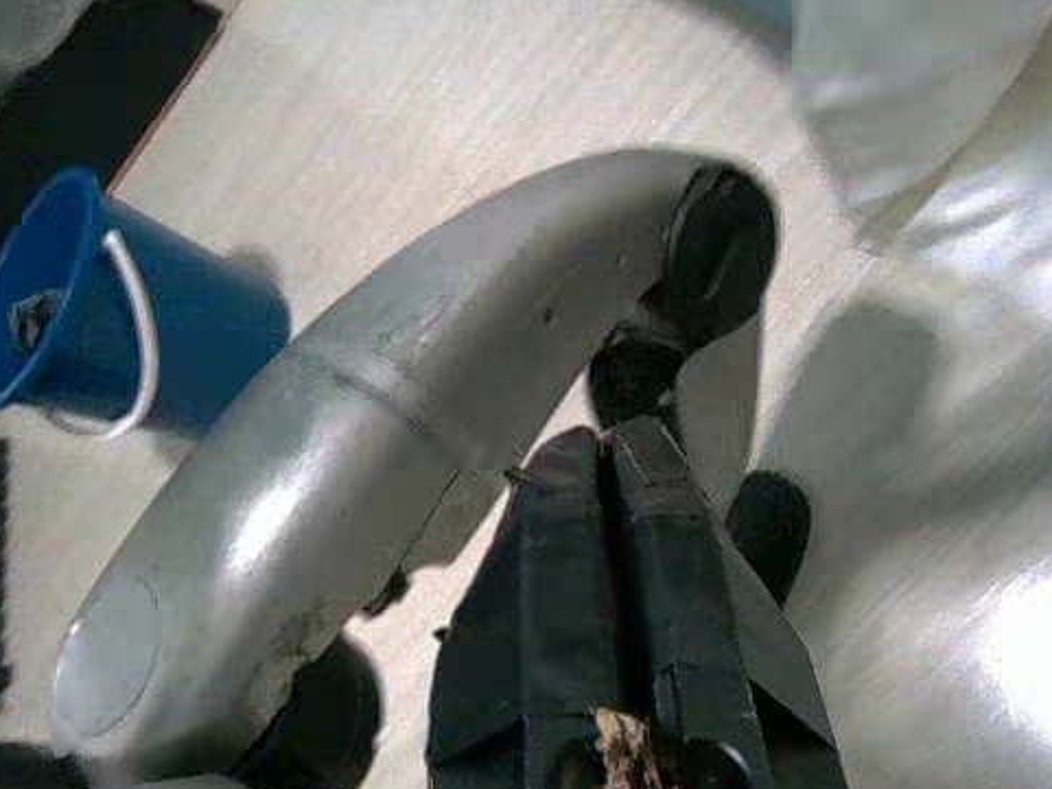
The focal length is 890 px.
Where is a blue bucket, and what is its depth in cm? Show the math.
Pixel: (158, 342)
Edges: (70, 412), (181, 236)
Span in pixels = sqrt((181 - 70)**2 + (412 - 236)**2) = 208 px
True span ~ 21.2 cm
Depth = focal length * true span / span in pixels = 890 * 21.2 / 208 = 90.7 cm
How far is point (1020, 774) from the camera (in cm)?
54.3
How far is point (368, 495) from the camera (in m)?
0.260
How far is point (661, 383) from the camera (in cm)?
41.2
